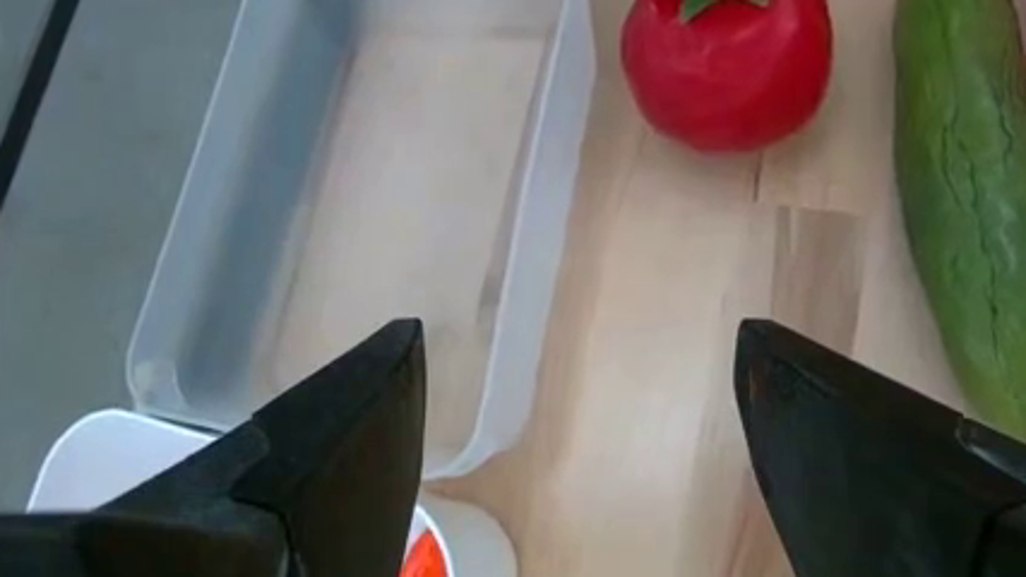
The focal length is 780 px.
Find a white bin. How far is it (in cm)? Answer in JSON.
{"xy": [376, 203], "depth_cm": 32.3}
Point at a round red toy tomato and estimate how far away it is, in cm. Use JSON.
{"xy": [729, 27], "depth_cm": 23.2}
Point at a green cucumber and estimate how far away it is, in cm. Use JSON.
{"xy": [979, 171], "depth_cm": 22.0}
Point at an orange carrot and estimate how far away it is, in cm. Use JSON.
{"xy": [424, 575], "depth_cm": 25.5}
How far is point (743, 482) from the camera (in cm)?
25.1
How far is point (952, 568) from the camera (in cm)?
6.2
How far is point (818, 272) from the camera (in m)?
0.264
